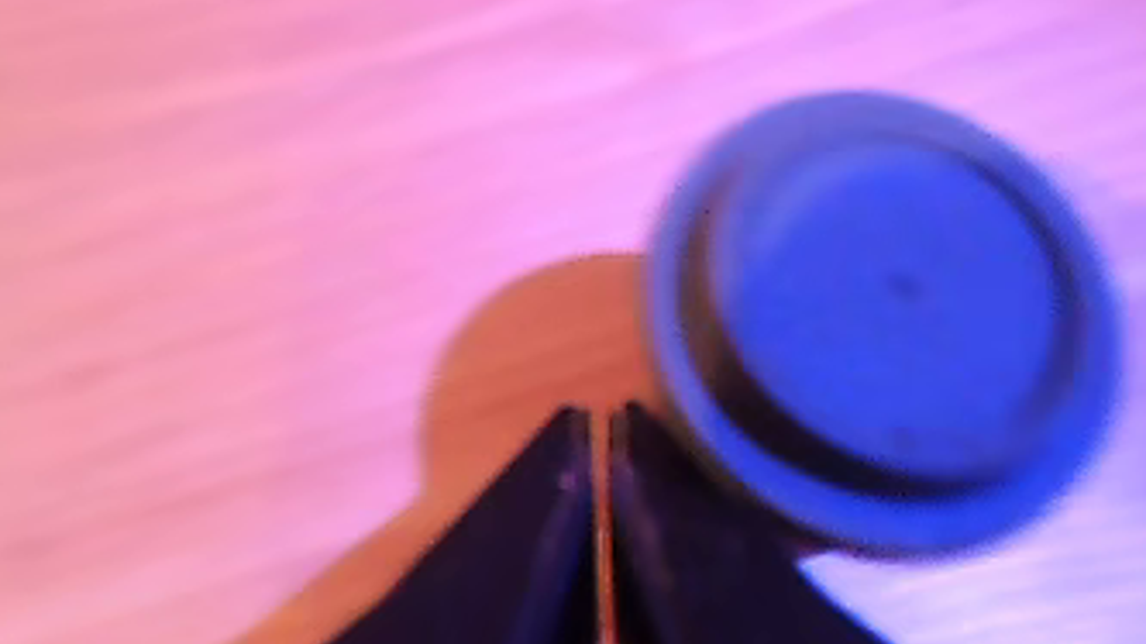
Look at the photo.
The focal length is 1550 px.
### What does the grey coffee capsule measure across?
about 3.7 cm

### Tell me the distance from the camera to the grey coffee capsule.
about 11.6 cm

